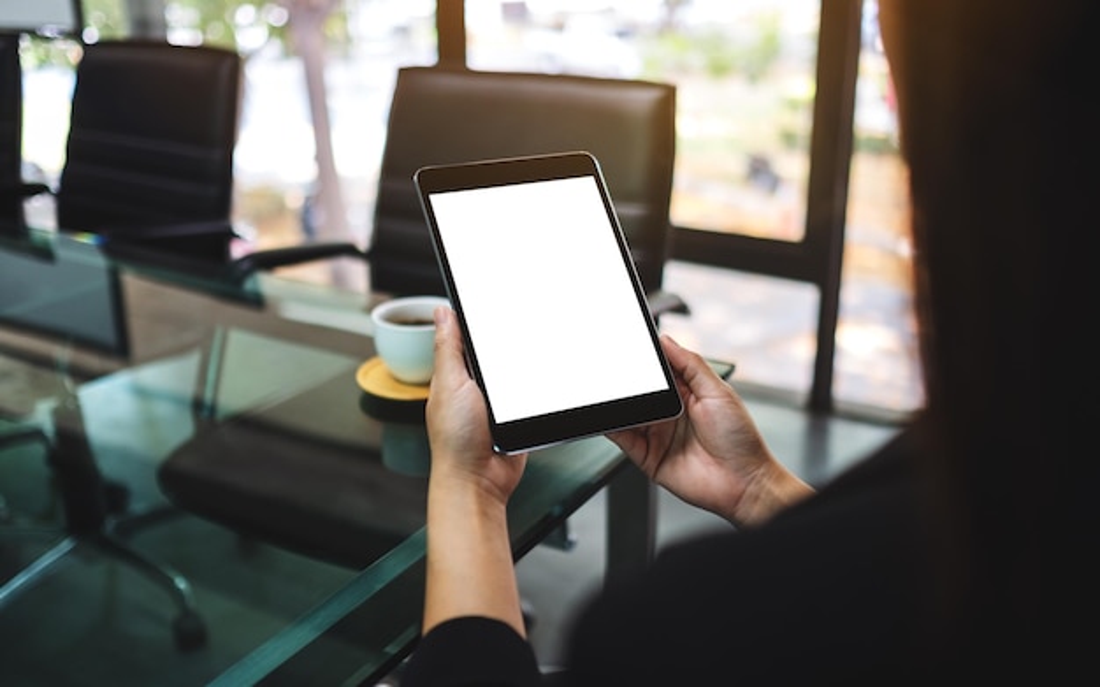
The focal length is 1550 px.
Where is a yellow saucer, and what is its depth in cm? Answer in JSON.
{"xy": [387, 383], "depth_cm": 123.5}
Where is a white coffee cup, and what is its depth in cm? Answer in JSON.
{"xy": [406, 336], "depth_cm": 117.8}
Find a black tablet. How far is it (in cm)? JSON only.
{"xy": [547, 297], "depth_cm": 106.2}
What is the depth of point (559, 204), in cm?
109.4
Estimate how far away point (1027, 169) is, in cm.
69.3
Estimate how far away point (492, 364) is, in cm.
102.6
